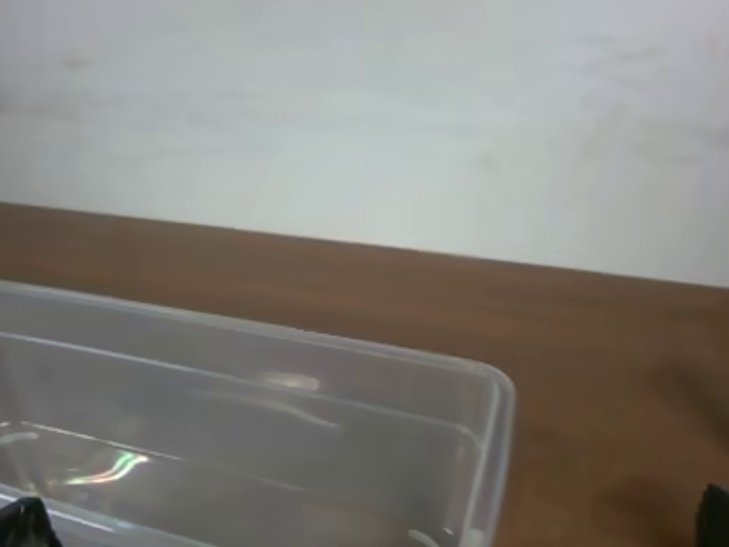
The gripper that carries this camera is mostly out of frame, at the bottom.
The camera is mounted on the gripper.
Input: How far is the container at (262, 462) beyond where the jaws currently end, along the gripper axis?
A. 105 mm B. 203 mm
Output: B
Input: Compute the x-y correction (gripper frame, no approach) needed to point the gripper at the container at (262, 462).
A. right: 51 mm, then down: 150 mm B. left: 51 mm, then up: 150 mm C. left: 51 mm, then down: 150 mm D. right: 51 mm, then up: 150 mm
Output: C
